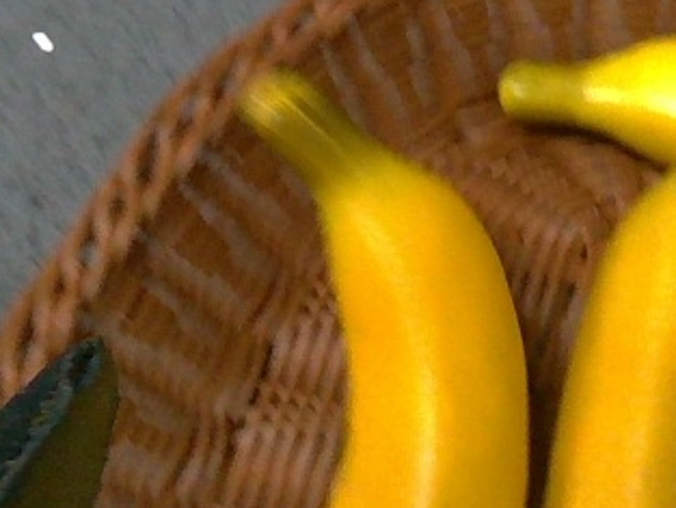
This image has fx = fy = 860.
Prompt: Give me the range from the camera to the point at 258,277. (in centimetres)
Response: 23.6 centimetres

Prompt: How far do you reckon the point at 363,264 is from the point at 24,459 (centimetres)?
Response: 13.4 centimetres

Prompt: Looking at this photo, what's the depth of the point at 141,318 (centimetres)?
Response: 20.7 centimetres

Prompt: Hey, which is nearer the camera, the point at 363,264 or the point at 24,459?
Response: The point at 24,459

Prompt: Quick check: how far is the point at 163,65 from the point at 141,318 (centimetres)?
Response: 11.7 centimetres

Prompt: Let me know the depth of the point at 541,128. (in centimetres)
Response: 26.2 centimetres

